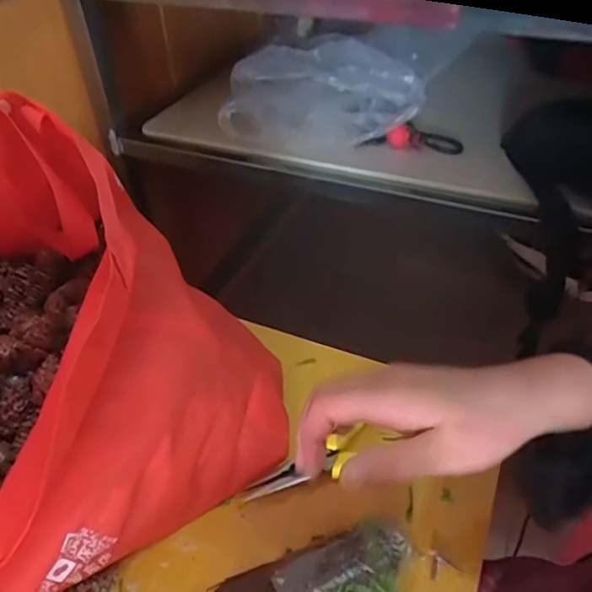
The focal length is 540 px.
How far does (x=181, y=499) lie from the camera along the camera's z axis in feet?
1.17

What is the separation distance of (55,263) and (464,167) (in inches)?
17.73

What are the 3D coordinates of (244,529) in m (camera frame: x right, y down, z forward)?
(-0.036, 0.162, 0.374)

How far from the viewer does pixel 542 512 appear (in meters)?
0.31

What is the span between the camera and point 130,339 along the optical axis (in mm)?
345

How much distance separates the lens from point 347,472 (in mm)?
263

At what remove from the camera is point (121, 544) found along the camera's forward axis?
326 millimetres

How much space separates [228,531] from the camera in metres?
0.37

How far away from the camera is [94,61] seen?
0.69m

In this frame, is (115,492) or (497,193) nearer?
(115,492)

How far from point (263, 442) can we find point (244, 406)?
31mm

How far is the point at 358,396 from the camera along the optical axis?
0.28m

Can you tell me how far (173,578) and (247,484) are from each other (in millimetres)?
77

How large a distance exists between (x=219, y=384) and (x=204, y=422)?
30 millimetres

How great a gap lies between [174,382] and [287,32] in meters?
0.89

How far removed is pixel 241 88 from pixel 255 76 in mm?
30

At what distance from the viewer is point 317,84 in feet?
2.15

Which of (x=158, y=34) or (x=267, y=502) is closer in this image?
(x=267, y=502)

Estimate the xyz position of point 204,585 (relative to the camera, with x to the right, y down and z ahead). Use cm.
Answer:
(-6.0, 18.9, 35.0)

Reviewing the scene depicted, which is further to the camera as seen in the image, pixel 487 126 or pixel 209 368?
pixel 487 126

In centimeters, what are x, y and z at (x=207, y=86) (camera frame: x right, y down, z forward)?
(-15.6, -36.8, 94.4)

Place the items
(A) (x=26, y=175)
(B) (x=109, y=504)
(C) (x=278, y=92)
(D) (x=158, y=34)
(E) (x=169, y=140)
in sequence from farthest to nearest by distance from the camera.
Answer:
1. (D) (x=158, y=34)
2. (E) (x=169, y=140)
3. (C) (x=278, y=92)
4. (A) (x=26, y=175)
5. (B) (x=109, y=504)

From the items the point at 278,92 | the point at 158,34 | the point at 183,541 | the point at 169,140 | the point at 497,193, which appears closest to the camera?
the point at 183,541
